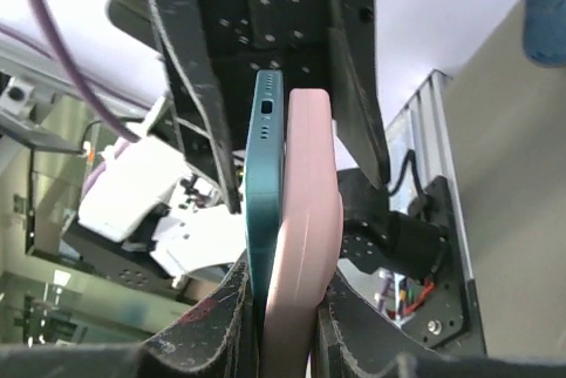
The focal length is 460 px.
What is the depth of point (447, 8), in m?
0.603
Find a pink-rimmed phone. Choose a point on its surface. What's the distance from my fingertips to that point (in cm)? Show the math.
Where the fingertips would meet: at (289, 256), depth: about 14.9 cm
Pink-rimmed phone: at (309, 236), depth: about 8.9 cm
Forward = object depth - fingertip depth = 8.9 - 14.9 = -6.0 cm
Right of the fingertips: about 0.5 cm
Down from the fingertips: about -1.2 cm
Total distance = sqrt(forward^2 + right^2 + down^2) = sqrt((-6.0)^2 + 0.5^2 + (-1.2)^2) = 6.1 cm
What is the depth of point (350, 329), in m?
0.083
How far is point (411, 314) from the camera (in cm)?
49.4
